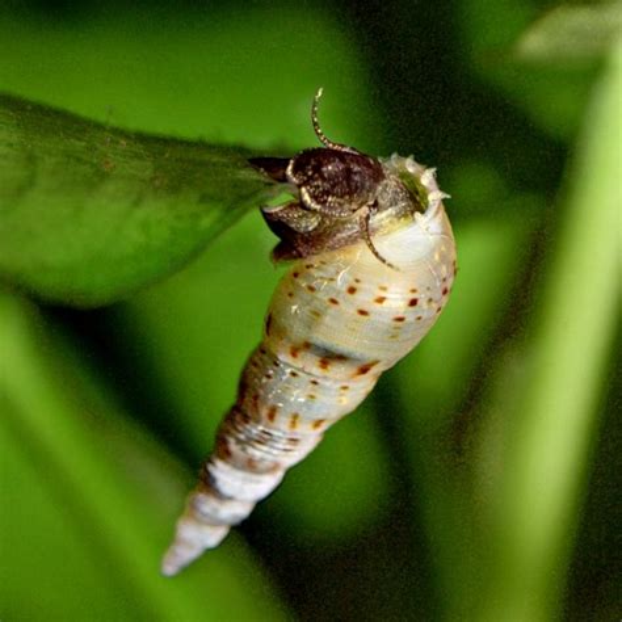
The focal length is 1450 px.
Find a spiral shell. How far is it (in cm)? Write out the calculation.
Pixel: (324, 320)
Opposite edges: (175, 572), (407, 159)
Apparent span = sqrt((407 - 175)^2 + (572 - 159)^2) = 474 px
Actual span: about 2.1 cm
Depth = focal length * actual span / apparent span = 1450 * 2.1 / 474 = 6.4 cm
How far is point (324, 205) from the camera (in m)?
0.063
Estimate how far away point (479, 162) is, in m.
0.080
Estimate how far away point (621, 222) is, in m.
0.079
